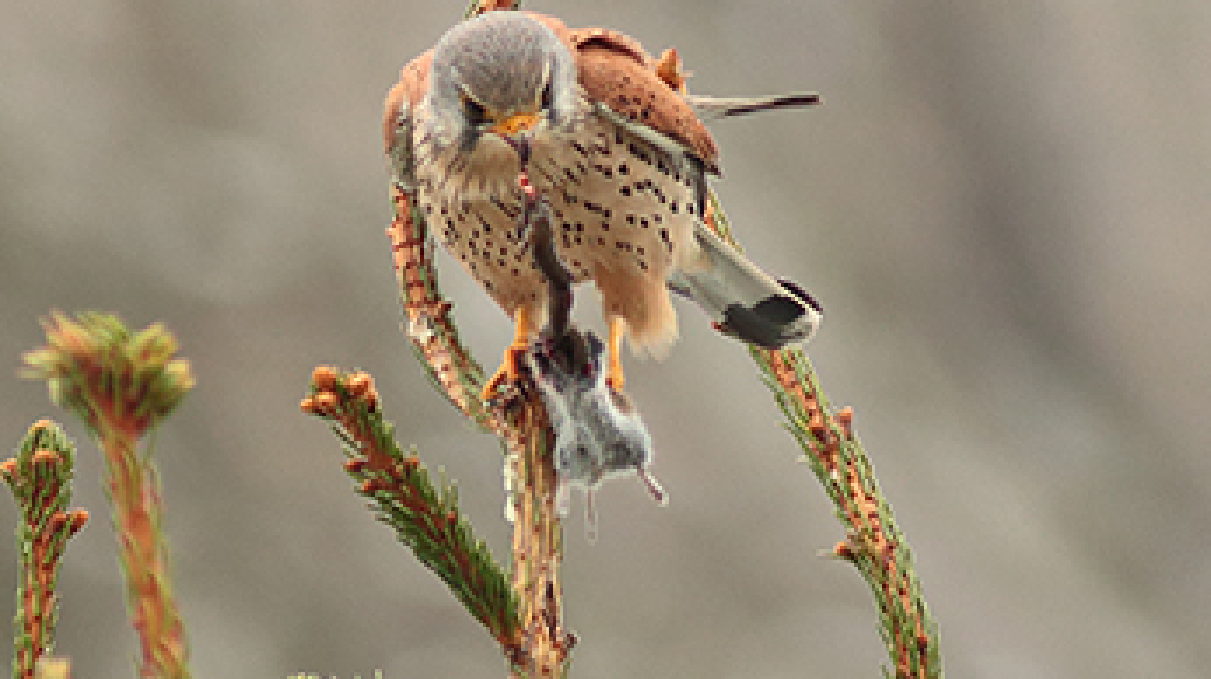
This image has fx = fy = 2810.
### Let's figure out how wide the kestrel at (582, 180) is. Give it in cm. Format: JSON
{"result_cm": 14}

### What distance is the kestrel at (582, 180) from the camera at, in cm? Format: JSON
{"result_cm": 132}

